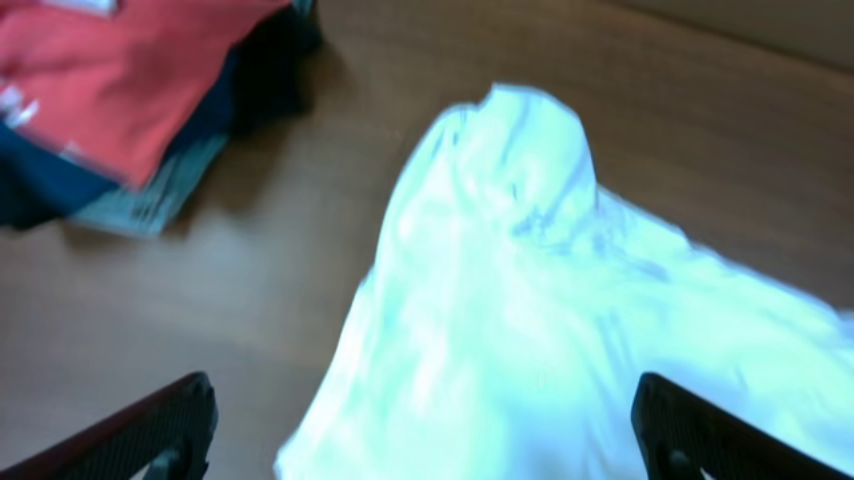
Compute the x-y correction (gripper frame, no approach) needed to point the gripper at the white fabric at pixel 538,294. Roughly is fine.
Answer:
0.09 m right; 0.12 m down
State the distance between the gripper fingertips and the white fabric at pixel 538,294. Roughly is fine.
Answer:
about 0.28 m
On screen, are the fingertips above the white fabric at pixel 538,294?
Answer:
no
